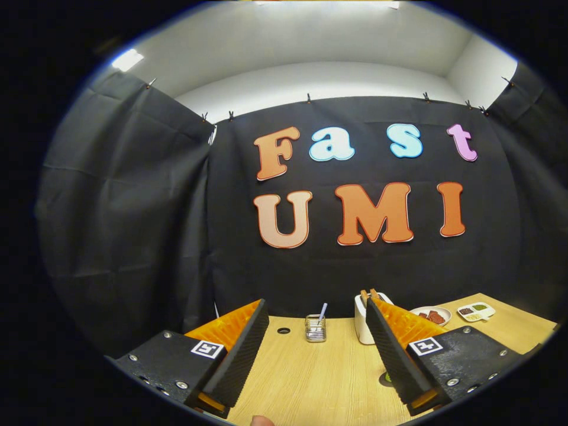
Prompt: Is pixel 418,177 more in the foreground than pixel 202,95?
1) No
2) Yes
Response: 2

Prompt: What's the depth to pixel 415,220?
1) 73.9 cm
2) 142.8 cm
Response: 1

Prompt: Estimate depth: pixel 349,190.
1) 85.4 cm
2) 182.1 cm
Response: 1

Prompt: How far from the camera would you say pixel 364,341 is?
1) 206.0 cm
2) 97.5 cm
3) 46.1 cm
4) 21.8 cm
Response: 3

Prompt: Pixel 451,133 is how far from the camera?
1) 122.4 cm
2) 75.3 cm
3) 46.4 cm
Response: 2

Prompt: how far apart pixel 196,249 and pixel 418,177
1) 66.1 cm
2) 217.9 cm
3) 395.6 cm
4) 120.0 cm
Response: 4

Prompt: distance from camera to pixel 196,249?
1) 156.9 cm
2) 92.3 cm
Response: 2

